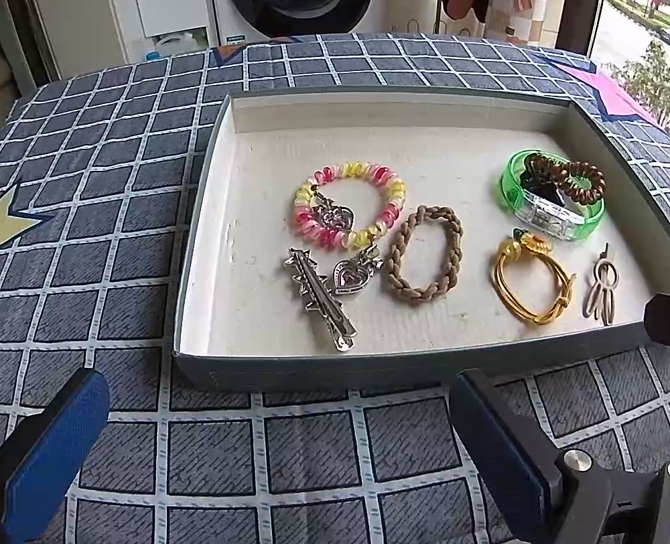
The depth of the spot at <319, 466> is 155 millimeters.
From the spot at <224, 88> to the spot at <319, 466> it is 330 millimeters.
Judging by eye, the spot at <354, 426> is 167 millimeters from the camera.
